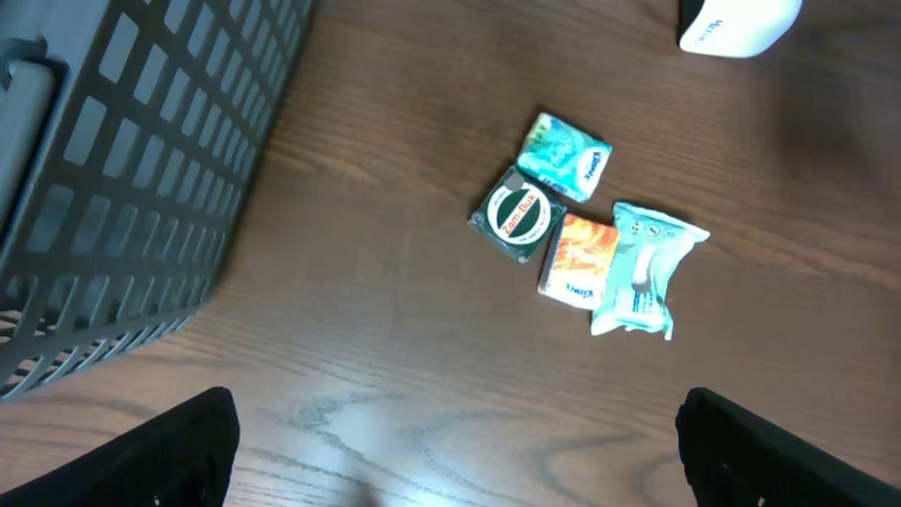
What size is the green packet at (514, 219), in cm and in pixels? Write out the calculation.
Real span ≈ 6.5 cm
Edge pixels: (494, 244), (540, 187)
Apparent span = √((540 − 494)² + (244 − 187)²) = 73 px
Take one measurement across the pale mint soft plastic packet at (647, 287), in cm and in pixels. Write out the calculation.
Real span ≈ 10.5 cm
Edge pixels: (640, 329), (662, 214)
Apparent span = √((662 − 640)² + (329 − 214)²) = 117 px
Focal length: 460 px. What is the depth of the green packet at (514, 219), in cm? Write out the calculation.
Depth = focal length × real span ÷ apparent span = 460 × 6.5 ÷ 73 = 41.0 cm
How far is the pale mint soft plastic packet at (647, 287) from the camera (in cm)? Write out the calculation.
Depth = focal length × real span ÷ apparent span = 460 × 10.5 ÷ 117 = 41.3 cm
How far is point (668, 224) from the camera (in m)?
0.410
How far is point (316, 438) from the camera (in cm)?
39.9
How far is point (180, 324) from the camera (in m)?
0.350
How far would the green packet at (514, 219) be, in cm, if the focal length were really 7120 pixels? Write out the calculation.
Depth = focal length × real span ÷ apparent span = 7120 × 6.5 ÷ 73 = 634.0 cm
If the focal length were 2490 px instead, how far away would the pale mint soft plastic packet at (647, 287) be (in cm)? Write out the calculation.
Depth = focal length × real span ÷ apparent span = 2490 × 10.5 ÷ 117 = 223.5 cm
